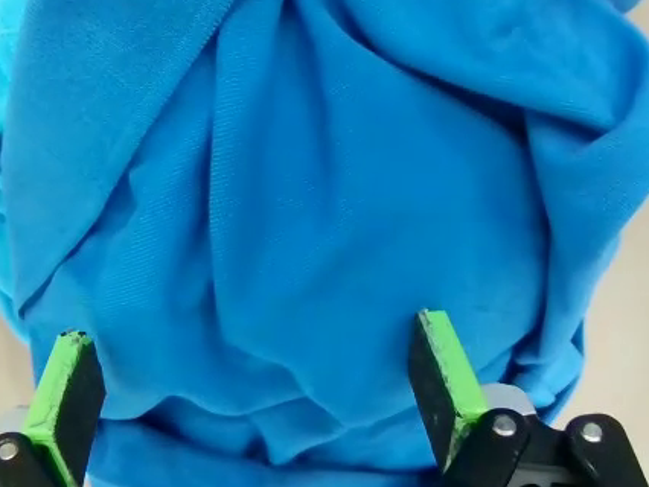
What's the distance to the tops at pixel (358, 183) from the camera position?
(1) 2.7in
(2) 5.2in
(3) 9.9in
=> (2)
camera to the point at (576, 111) distance pls
(1) 5.1in
(2) 1.9in
(3) 3.1in
=> (1)
From the camera's point of view, is the point at (35, 215) more than 9in away?
(1) Yes
(2) No
=> (2)
Any idea how far the tops at pixel (358, 183) is from the point at (576, 111)?
(1) 5.1in
(2) 2.4in
=> (2)
What's the distance between the point at (364, 334) and the point at (511, 117)?
(1) 2.7in
(2) 4.5in
=> (1)
